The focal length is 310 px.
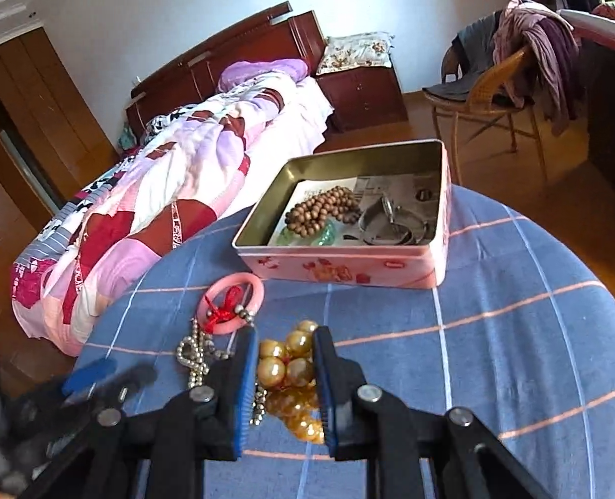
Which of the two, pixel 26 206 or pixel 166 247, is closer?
pixel 166 247

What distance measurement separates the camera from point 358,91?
185.5 cm

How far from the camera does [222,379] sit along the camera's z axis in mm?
84

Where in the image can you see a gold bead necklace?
(290, 368)

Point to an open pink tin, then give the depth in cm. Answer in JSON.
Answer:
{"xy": [350, 263], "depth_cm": 24.4}

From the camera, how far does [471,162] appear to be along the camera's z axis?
133.0 cm

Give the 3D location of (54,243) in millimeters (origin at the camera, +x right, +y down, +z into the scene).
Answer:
(-1118, -37, 1018)

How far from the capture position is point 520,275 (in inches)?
7.68

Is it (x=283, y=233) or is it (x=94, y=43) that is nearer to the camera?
(x=283, y=233)

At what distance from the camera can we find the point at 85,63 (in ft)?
7.408

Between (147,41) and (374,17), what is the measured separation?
6.654 feet

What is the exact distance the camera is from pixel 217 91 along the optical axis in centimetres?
199.7

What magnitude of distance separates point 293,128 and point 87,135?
2871 millimetres

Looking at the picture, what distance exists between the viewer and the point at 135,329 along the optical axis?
325 mm

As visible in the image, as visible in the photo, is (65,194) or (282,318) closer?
(282,318)

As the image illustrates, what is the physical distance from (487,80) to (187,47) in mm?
2471

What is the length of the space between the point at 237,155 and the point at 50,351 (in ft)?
6.480

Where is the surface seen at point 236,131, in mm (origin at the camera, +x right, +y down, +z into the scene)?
(-256, -441, 1059)

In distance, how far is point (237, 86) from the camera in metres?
1.764
